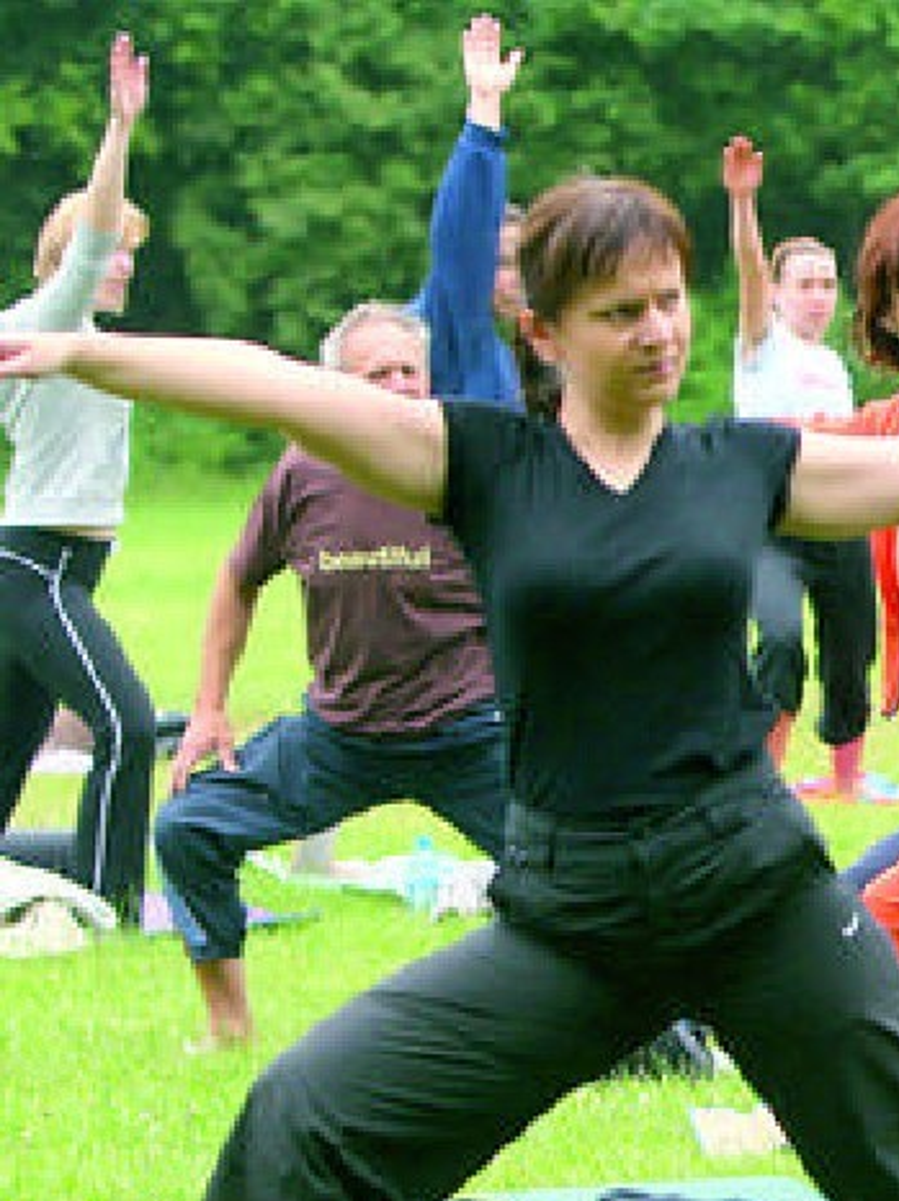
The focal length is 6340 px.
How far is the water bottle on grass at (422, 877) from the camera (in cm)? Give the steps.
Edge pixels: (429, 839), (413, 909)
Physical size ≈ 26.0 cm
Apparent size = √((429 − 413)² + (909 − 839)²) = 72 px
Depth = focal length × physical size / apparent size = 6340 × 26.0 / 72 = 2289.4 cm
